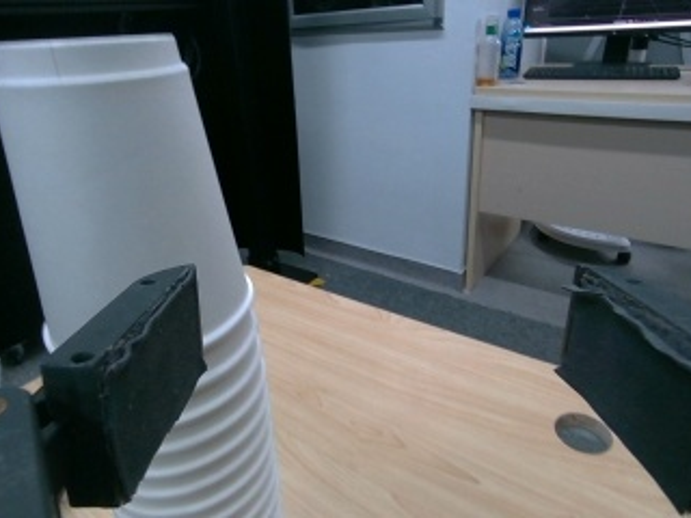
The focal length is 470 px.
(1) Give the depth of the spot at (659, 350) relative to the camera. Report lengths in cm. Round it. Tell me briefly.
Solution: The camera is separated from the spot at (659, 350) by 7 cm.
(2) Say whether the spot at (145, 400) is located less than 10 cm from the camera that shot this. (Y/N)
Solution: Y.
(3) At which pixel can you see a desk, and how far away, in cm?
Solution: (644, 162), 128 cm
